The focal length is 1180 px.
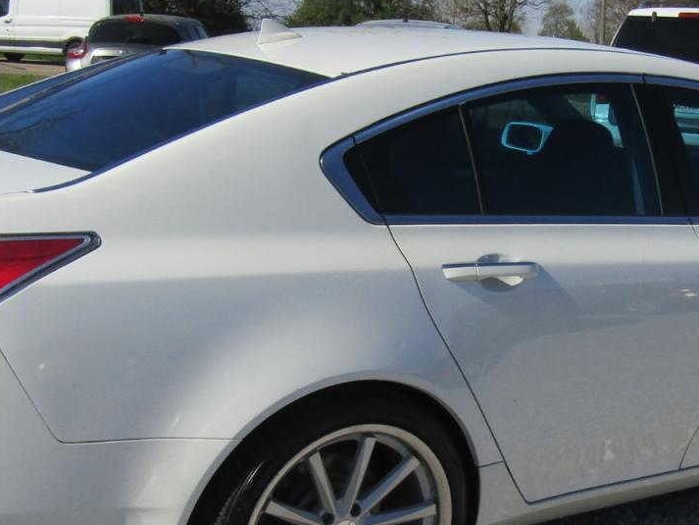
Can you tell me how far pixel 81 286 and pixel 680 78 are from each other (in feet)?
6.51

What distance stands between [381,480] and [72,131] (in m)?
1.19

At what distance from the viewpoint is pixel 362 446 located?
111 inches

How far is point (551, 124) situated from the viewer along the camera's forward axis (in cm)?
328

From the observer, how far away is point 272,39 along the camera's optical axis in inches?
140

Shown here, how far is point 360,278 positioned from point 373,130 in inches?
15.9

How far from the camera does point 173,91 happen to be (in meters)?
3.19

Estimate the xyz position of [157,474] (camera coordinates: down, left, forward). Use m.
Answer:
(0.46, 0.41, 2.55)

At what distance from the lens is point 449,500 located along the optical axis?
2973 millimetres

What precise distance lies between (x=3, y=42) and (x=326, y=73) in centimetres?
2848

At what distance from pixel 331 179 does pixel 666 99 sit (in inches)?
48.1

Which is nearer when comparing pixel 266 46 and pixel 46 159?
pixel 46 159

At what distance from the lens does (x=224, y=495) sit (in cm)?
263

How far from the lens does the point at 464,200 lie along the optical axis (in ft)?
9.96

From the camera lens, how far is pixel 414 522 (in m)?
3.00

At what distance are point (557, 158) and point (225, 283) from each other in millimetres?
1136

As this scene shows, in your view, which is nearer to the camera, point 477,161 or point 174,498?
point 174,498

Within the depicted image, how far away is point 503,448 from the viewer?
302cm

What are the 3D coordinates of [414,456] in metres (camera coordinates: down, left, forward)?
(0.48, -0.16, 2.90)

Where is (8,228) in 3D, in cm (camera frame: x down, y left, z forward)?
(-7, 70, 247)
